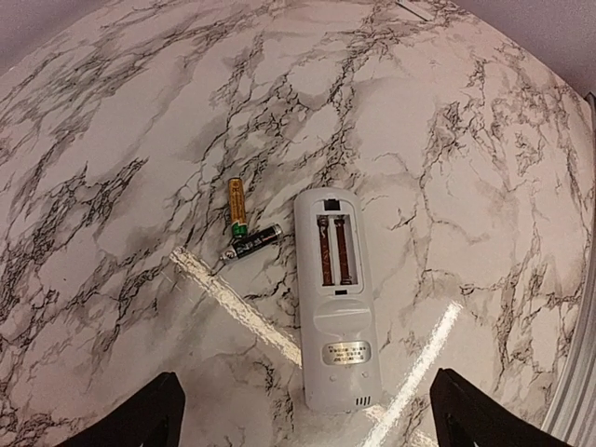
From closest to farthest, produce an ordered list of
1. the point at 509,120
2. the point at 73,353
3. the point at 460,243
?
the point at 73,353
the point at 460,243
the point at 509,120

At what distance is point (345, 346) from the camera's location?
164mm

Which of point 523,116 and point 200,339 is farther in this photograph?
point 523,116

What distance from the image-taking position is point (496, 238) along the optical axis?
22.8cm

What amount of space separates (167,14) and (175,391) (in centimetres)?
41.4

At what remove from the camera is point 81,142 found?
22.2 cm

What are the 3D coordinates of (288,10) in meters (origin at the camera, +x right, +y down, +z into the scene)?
(-0.019, -0.273, 0.326)

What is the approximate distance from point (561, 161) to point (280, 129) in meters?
0.33

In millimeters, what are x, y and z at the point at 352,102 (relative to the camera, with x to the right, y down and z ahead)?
(44, -115, 266)

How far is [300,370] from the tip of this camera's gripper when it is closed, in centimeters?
8.9

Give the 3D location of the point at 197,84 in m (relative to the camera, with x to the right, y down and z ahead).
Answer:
(-0.098, -0.135, 0.258)

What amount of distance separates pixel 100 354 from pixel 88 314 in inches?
1.12

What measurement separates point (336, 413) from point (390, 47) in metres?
0.36

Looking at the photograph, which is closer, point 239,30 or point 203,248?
point 203,248

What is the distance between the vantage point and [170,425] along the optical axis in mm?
82

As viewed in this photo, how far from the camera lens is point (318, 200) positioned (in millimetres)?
201

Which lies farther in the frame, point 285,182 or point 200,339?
point 285,182

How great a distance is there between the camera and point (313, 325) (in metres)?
0.17

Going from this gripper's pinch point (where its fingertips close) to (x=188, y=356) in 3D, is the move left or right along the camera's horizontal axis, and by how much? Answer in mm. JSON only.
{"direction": "left", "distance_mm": 71}

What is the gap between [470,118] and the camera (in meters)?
0.28

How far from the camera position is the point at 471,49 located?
347mm

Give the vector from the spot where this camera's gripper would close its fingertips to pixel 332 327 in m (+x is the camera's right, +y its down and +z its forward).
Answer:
(0.015, 0.001, 0.075)

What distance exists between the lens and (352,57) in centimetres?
29.6

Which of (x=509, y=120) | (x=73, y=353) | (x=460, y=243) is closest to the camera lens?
(x=73, y=353)

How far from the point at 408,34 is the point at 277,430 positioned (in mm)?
434

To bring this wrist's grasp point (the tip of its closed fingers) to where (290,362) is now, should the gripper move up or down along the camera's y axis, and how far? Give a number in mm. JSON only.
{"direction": "down", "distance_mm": 26}

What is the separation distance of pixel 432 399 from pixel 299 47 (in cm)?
32.6
